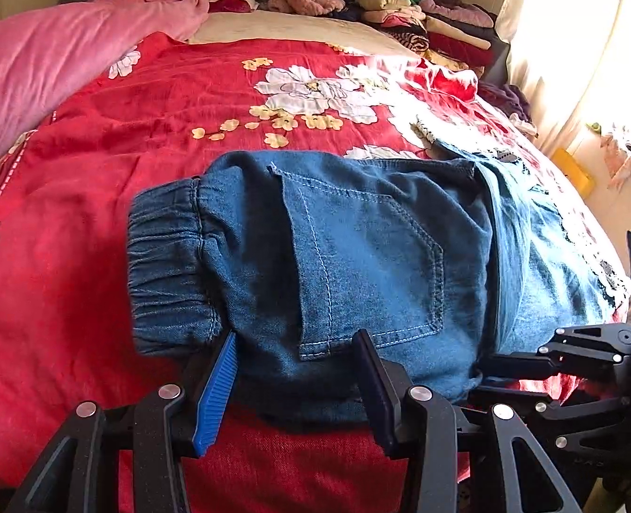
Along the viewing direction, how far away is the folded denim pants @ 341,260?
a. 0.142 m
b. 0.097 m
Answer:
a
Which is nearer to the camera, would you say: the spot at pixel 238,281 or the red floral bedspread @ 152,109?
a. the red floral bedspread @ 152,109
b. the spot at pixel 238,281
Answer:
b
How far is the red floral bedspread @ 152,109 away from the folded denim pants @ 341,260?
a. 0.599 m
b. 1.294 m
c. 0.277 m
Answer:
c
Give me the direct distance from the spot at pixel 491,77 to the spot at pixel 290,208.
a. 3.949 m
b. 7.403 m
c. 2.106 m
d. 13.878 m
Answer:
c
Based on this photo, what's the distance between the spot at pixel 174,399 and the spot at pixel 247,467?
a. 0.074 m
b. 0.039 m
c. 0.142 m
Answer:
a
the depth at the spot at pixel 174,399?
a. 0.014 m
b. 0.066 m
c. 0.024 m
d. 0.039 m
Answer:
b
Which is farther away in this picture, the spot at pixel 290,208 or the spot at pixel 491,77?
a. the spot at pixel 290,208
b. the spot at pixel 491,77
Answer:
b
